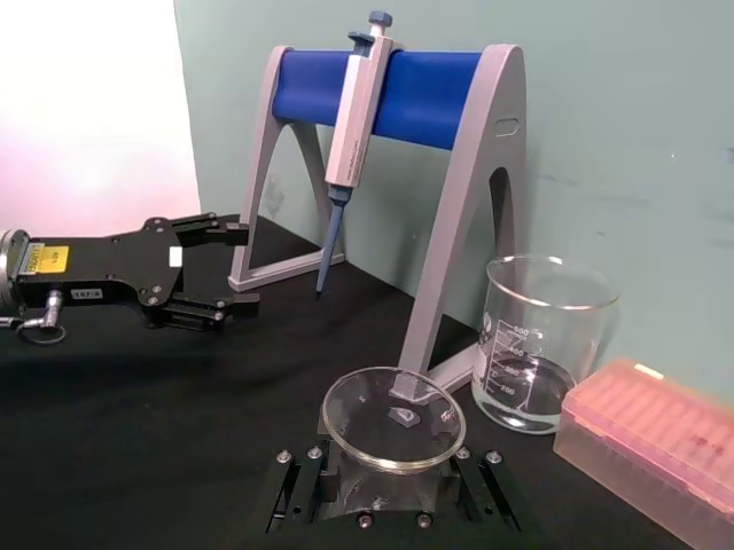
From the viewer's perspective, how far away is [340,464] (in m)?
0.139

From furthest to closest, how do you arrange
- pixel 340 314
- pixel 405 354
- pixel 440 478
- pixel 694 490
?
pixel 340 314 → pixel 405 354 → pixel 694 490 → pixel 440 478

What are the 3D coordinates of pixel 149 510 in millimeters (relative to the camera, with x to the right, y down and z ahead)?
(-134, 148, 280)

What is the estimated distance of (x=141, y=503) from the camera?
284mm

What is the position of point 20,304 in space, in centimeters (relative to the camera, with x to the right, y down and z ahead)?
(-22.0, 1.9, 28.6)

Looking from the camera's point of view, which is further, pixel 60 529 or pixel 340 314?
pixel 340 314

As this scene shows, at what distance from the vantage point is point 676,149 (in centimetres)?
31.1

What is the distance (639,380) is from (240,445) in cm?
29.9

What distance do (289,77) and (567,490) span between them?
0.448 m

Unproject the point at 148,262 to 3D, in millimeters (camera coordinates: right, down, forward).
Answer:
(-149, -8, 310)

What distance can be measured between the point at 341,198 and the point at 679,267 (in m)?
0.264

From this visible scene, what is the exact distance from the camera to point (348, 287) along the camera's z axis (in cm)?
57.5

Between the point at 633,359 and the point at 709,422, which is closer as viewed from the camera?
the point at 709,422

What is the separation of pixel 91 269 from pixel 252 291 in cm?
26.3

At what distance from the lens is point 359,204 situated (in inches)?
23.57

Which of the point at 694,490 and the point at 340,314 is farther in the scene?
the point at 340,314

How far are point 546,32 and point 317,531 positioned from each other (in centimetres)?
39.1

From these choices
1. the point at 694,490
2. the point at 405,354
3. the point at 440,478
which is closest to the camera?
the point at 440,478

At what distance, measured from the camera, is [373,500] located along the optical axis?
13.9 cm

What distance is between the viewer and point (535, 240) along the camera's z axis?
413 millimetres

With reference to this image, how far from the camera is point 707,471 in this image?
262mm

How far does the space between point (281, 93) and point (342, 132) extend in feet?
0.509

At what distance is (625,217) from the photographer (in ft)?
1.137
